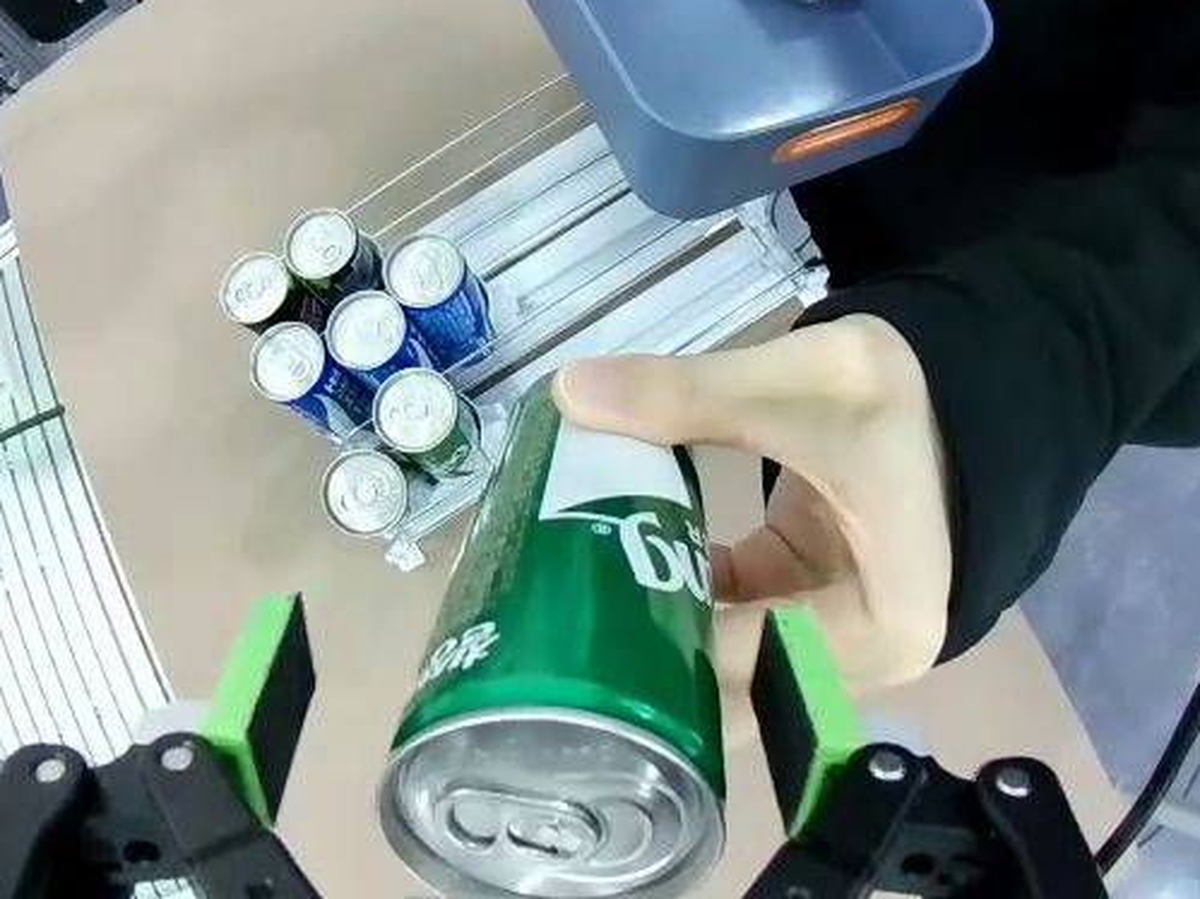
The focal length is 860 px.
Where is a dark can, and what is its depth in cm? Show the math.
Position in the image: (330, 253)
Opposite edges: (306, 284), (359, 232)
Span in the image = sqrt((359 - 306)^2 + (284 - 232)^2) = 74 px
Physical span: about 5.0 cm
Depth = focal length * physical span / span in the image = 860 * 5.0 / 74 = 58.1 cm
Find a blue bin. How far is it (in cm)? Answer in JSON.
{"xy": [729, 94], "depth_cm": 44.4}
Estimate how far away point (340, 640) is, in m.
0.62
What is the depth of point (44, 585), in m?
0.81
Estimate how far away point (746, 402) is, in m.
0.18
